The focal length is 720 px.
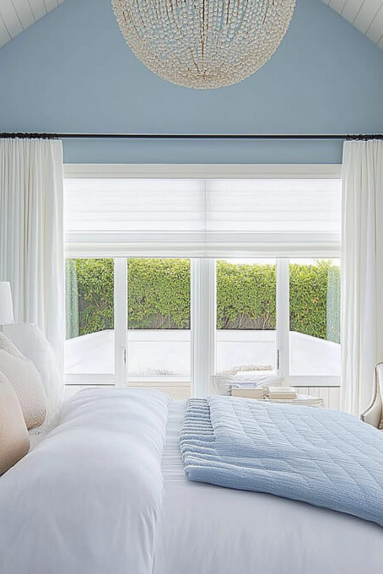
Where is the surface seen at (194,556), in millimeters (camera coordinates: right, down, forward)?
(7, 628, 1650)

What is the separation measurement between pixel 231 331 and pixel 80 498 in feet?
11.1

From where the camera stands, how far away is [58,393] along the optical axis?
3295mm

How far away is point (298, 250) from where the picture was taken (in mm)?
4959

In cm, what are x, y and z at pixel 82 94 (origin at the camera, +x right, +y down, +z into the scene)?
(-73, -128, 490)

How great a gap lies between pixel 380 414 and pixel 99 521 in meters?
3.00

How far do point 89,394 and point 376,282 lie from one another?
2458 mm

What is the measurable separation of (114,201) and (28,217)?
586 millimetres

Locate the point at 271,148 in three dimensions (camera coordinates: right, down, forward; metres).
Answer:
(0.54, -0.93, 4.94)

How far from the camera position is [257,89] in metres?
4.92

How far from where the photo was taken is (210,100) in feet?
16.1

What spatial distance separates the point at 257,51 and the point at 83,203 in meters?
2.65

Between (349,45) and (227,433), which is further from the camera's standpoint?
(349,45)

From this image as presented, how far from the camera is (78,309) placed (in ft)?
16.4

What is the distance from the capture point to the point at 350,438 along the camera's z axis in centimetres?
234

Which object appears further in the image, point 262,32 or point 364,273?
point 364,273

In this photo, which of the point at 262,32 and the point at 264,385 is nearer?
the point at 262,32

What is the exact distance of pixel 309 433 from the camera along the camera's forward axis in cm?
238

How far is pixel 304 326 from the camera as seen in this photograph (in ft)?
16.5

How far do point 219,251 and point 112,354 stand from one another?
1.03 meters

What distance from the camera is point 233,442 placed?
7.04ft
